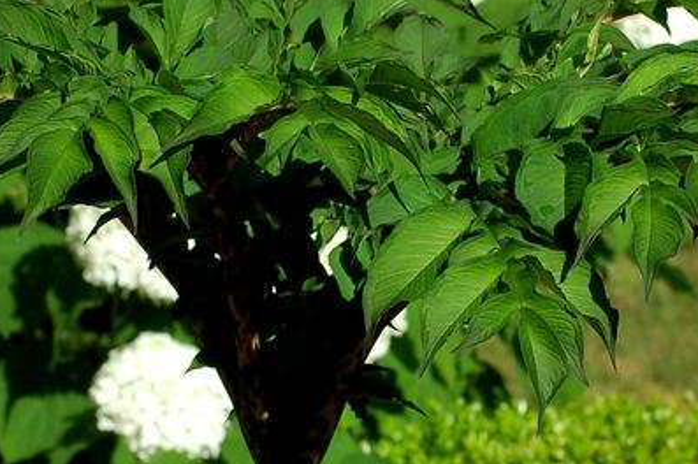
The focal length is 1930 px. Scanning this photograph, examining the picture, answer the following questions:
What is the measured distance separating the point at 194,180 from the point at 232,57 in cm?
16

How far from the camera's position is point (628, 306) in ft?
25.7

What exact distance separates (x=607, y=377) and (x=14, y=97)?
5.84m

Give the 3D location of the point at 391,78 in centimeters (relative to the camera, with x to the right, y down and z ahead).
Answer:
(3, -11, 141)

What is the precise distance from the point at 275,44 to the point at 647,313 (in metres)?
5.90

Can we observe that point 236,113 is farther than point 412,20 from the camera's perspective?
No

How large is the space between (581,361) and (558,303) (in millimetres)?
46

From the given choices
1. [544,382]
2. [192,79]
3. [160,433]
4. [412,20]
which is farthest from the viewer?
[160,433]

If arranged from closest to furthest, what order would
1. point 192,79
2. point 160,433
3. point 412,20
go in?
1. point 192,79
2. point 412,20
3. point 160,433

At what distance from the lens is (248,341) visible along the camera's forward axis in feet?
5.54

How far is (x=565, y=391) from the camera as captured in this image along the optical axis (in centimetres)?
411

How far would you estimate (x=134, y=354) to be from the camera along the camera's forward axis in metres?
3.32

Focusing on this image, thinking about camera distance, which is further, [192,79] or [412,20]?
[412,20]

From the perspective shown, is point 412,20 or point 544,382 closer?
point 544,382

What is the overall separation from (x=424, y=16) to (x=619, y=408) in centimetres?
288

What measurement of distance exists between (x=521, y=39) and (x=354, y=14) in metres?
0.19

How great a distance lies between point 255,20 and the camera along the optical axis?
5.38ft

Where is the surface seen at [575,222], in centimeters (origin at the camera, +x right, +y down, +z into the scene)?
(15, -1, 130)

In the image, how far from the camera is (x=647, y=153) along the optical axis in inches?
52.6

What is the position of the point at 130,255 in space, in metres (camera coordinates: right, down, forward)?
(-0.38, 0.04, 3.33)

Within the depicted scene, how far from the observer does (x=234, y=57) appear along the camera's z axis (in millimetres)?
1515

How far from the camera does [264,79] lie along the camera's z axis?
1359mm

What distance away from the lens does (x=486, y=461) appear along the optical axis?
4.09 m
